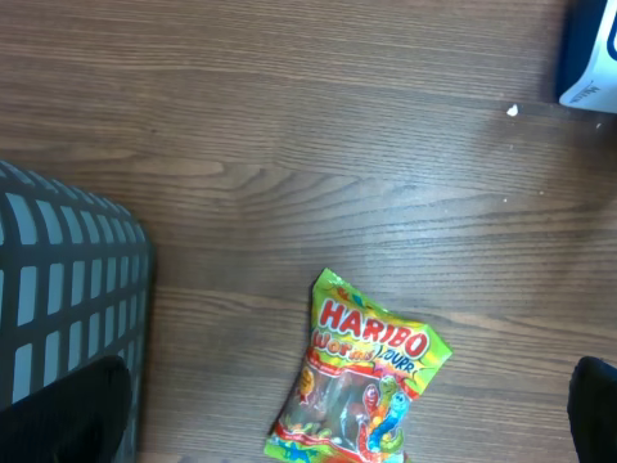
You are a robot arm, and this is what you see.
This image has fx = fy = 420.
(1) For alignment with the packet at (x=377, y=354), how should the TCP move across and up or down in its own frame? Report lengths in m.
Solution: 0.029 right, 0.190 down
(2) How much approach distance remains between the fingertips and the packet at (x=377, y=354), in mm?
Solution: 218
